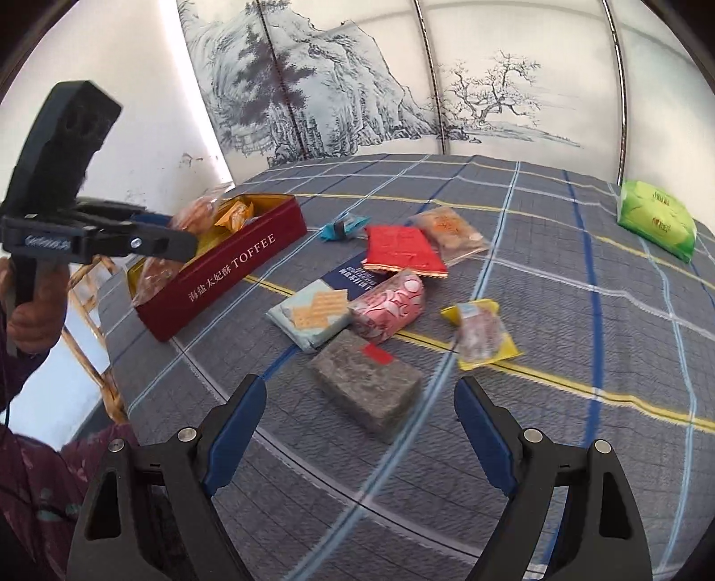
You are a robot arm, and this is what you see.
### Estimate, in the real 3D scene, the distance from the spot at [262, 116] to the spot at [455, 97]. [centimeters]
69.9 cm

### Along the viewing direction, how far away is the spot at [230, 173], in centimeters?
111.1 cm

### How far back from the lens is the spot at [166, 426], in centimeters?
16.2 cm

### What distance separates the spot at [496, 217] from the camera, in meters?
0.288 m

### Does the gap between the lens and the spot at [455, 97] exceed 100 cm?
no

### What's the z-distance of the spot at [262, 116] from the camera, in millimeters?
818 mm

